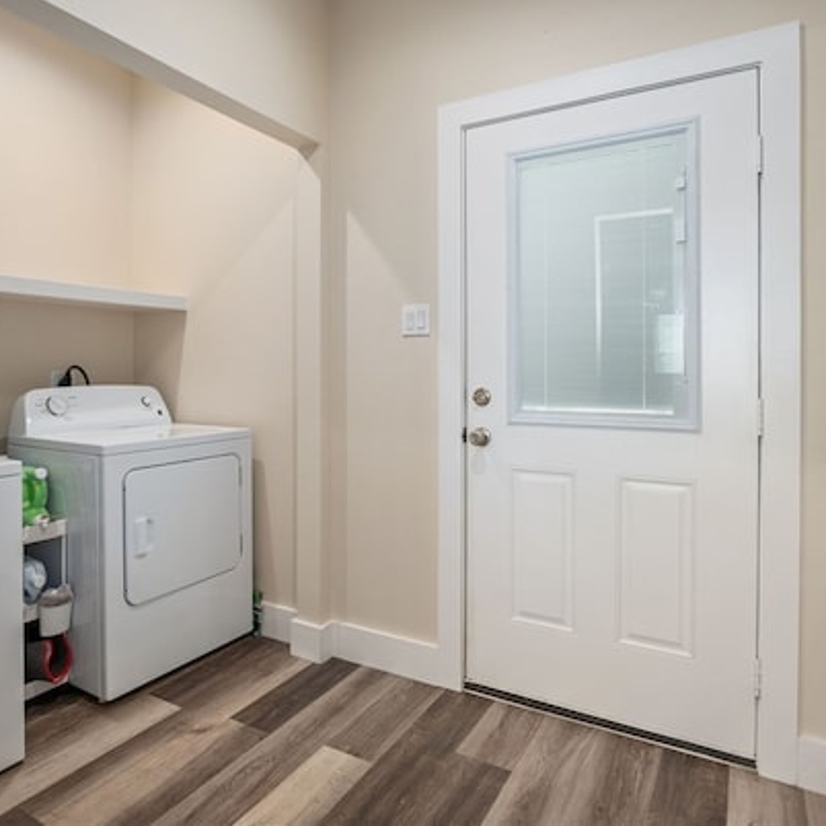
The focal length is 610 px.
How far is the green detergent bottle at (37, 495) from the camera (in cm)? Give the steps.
Endpoints: (34, 466), (36, 524)
Physical size ≈ 20.2 cm
Size in pixels = sqrt((36 - 34)^2 + (524 - 466)^2) = 58 px
Depth = focal length * physical size / size in pixels = 610 * 20.2 / 58 = 212.4 cm
